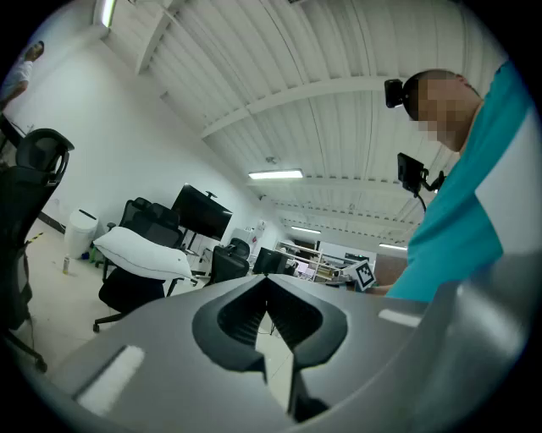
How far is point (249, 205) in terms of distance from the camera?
3.83 m

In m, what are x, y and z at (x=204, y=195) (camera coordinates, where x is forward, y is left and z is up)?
(2.169, 1.187, 0.356)

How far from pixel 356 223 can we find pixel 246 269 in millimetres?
3843

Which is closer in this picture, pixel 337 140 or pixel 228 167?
pixel 337 140

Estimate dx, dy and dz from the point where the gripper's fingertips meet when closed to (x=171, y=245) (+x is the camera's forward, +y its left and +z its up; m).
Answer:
(0.956, 0.977, -0.248)

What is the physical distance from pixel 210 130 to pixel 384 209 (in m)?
4.10

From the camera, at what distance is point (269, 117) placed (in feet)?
5.35

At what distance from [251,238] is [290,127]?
2525mm

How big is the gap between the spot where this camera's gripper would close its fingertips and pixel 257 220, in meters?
3.96

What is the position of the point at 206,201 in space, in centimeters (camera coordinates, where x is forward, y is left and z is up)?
(221.5, 117.3, 25.2)

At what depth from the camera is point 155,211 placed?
95.0 cm

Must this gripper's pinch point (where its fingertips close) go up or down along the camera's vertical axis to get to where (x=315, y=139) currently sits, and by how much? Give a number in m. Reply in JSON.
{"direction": "up", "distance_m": 1.206}

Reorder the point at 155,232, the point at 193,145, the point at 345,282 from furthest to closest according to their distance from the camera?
the point at 193,145 > the point at 155,232 > the point at 345,282

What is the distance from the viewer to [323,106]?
1.23 meters

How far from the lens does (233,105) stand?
1.56 m

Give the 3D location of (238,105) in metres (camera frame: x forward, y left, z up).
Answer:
(1.542, 0.471, 1.657)

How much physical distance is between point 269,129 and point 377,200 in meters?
2.60

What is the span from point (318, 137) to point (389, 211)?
8.285ft

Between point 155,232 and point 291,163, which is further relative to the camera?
point 291,163

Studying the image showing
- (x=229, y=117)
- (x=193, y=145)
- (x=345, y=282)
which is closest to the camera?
(x=345, y=282)

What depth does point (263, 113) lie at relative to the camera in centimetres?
158.7

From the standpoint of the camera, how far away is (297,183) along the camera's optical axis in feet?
8.78

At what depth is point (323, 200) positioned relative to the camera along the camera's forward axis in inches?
126.09

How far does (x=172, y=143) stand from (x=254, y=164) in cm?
174.6

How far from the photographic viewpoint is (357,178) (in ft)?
6.77

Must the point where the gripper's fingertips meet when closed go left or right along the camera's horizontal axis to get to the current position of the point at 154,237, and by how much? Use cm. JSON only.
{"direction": "left", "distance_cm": 109.4}

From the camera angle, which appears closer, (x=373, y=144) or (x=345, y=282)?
(x=345, y=282)
